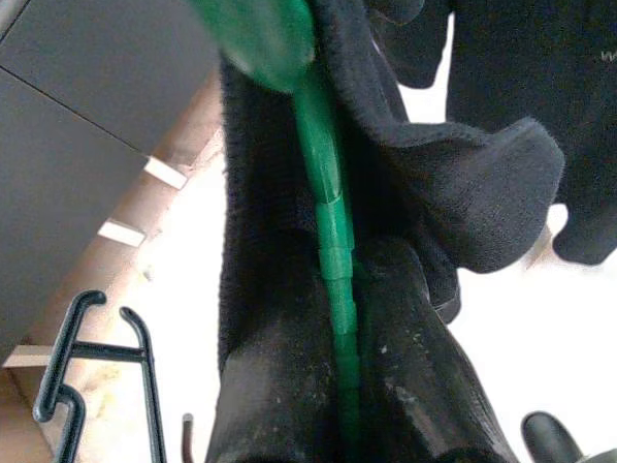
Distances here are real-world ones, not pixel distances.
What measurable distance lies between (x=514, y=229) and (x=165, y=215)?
3.481 feet

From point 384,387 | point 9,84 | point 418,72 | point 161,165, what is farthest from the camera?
point 161,165

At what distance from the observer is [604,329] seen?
2.143 ft

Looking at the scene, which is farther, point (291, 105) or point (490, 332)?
point (490, 332)

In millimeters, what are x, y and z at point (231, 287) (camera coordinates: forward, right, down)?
(64, -12, 9)

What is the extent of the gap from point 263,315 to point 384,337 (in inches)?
0.73

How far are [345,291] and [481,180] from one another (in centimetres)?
3.3

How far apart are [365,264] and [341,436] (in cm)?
3.1

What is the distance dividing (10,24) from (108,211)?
397 millimetres

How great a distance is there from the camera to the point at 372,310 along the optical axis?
6.7 centimetres

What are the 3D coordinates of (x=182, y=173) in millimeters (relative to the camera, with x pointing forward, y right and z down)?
(1079, -330, -151)

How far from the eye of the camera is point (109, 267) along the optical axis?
108.4 cm

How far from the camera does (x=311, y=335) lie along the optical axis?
61 mm

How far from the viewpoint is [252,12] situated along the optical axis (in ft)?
0.212

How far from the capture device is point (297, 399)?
53 millimetres

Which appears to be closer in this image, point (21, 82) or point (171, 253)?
point (21, 82)

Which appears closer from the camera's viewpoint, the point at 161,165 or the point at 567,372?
the point at 567,372

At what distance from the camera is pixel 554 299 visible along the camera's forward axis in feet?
2.272

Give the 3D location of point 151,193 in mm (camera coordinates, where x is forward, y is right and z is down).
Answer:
(1101, -420, -100)

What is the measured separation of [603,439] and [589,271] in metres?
0.254

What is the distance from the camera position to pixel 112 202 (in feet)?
2.873

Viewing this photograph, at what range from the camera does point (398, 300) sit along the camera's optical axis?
6.7 centimetres

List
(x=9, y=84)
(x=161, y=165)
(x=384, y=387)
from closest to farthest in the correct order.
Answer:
(x=384, y=387) < (x=9, y=84) < (x=161, y=165)
